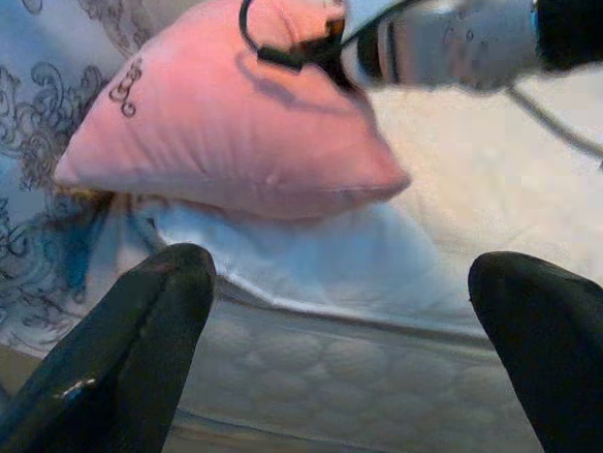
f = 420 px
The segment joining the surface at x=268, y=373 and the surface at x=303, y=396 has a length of 5.4 cm.
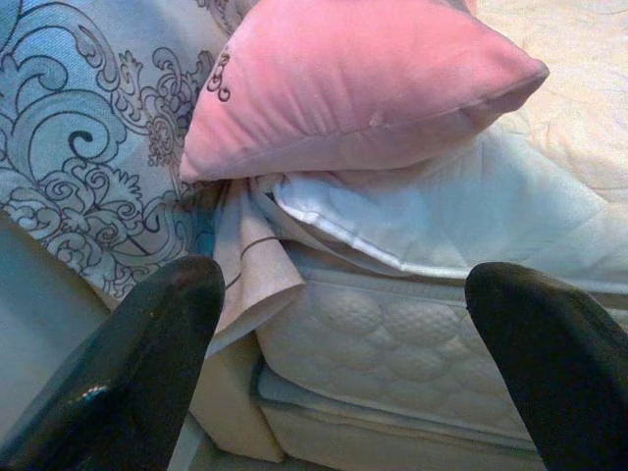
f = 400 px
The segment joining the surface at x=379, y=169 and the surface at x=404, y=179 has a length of 3.0 cm.
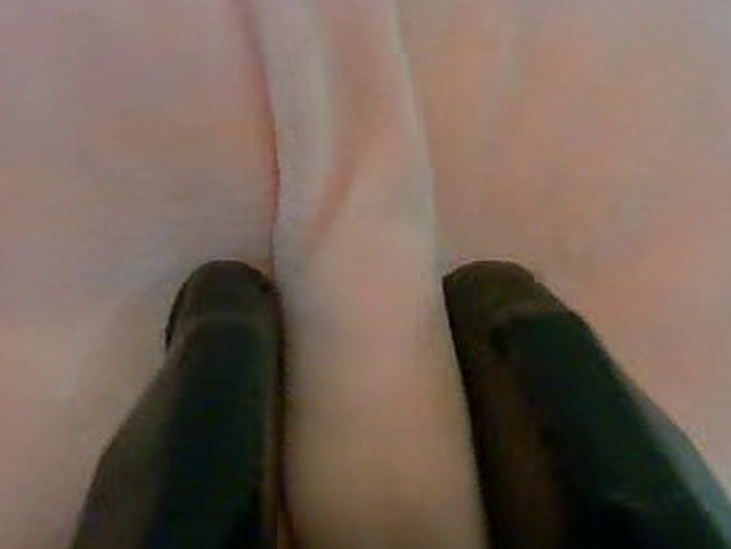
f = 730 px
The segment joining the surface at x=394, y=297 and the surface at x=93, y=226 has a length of 4.3 cm.
